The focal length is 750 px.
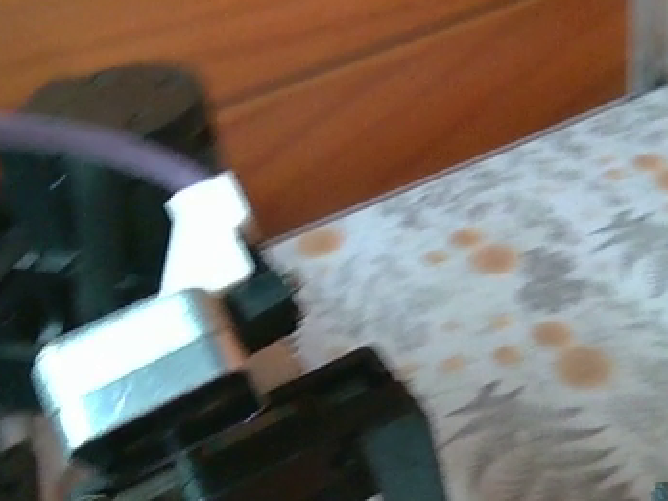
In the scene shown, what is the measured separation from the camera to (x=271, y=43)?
2.341ft

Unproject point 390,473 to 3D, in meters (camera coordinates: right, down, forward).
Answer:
(0.015, 0.060, 0.198)

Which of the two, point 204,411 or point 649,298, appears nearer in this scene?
point 204,411

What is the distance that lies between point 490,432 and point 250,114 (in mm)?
397

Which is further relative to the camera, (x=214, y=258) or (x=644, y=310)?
(x=644, y=310)

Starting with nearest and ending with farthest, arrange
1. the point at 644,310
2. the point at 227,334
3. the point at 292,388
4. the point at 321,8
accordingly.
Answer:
the point at 227,334 → the point at 292,388 → the point at 644,310 → the point at 321,8

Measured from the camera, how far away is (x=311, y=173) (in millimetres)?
802

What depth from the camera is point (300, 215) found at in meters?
0.824

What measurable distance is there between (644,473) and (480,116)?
19.03 inches

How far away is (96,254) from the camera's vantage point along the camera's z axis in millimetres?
235

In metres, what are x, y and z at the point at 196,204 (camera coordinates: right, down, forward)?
(-0.033, -0.011, 0.186)

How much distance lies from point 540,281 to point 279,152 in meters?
0.304

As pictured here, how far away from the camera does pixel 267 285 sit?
0.174 m

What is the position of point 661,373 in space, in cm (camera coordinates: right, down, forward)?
(23.2, 8.7, 51.5)

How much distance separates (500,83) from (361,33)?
18.1 cm

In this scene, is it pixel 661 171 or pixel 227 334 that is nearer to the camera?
pixel 227 334

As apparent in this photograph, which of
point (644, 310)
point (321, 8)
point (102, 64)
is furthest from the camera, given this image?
point (321, 8)

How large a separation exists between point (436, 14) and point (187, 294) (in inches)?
25.98

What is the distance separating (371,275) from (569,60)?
0.377m

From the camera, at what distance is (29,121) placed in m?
0.206

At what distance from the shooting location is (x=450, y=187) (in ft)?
2.483

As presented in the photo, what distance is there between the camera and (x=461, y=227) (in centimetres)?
70.0

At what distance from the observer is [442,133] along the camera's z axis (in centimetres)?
83.2
